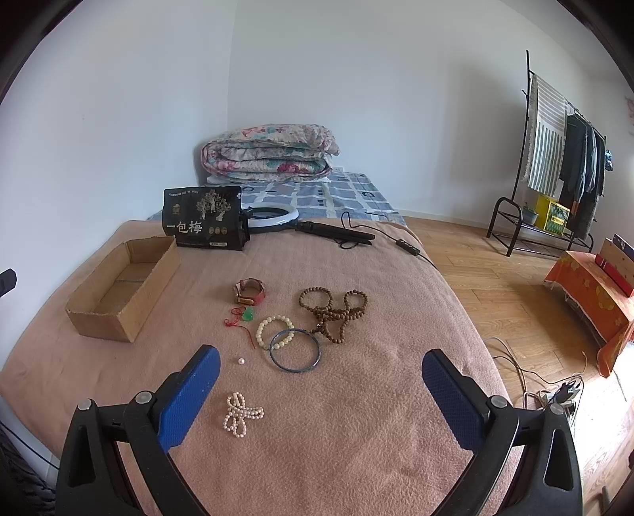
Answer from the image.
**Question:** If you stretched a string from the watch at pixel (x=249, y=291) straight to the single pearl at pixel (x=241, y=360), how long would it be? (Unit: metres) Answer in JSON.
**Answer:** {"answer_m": 0.157}

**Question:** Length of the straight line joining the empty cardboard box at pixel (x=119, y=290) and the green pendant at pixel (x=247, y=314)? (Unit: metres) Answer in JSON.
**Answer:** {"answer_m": 0.310}

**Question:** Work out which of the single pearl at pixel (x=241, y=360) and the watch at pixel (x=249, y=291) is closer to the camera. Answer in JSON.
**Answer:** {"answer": "single pearl"}

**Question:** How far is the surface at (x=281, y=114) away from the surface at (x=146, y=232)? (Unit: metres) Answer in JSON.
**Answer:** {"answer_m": 1.295}

